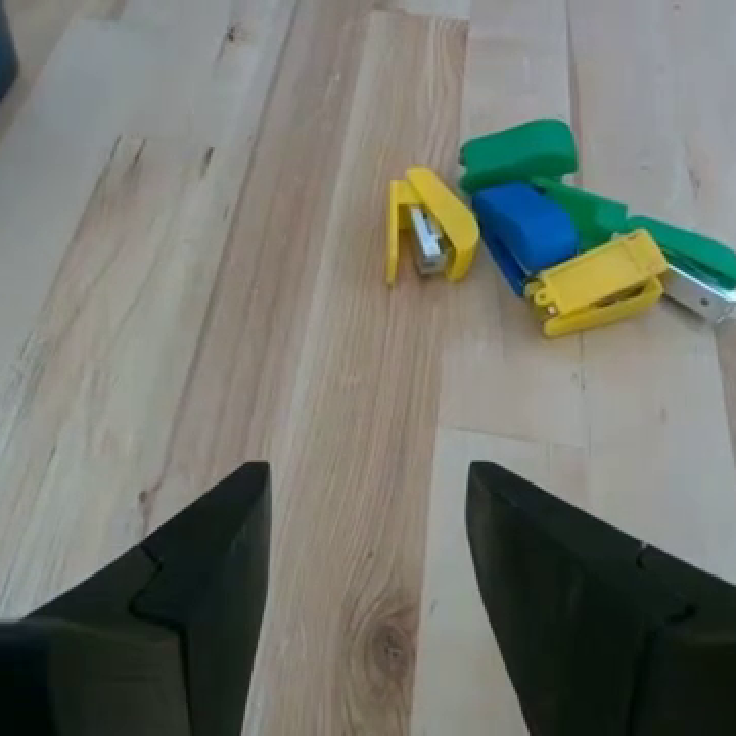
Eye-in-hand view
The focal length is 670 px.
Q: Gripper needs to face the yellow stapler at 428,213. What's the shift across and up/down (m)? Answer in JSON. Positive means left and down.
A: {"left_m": -0.027, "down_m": -0.031}
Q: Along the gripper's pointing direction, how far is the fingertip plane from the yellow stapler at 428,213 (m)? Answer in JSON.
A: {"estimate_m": 0.127}
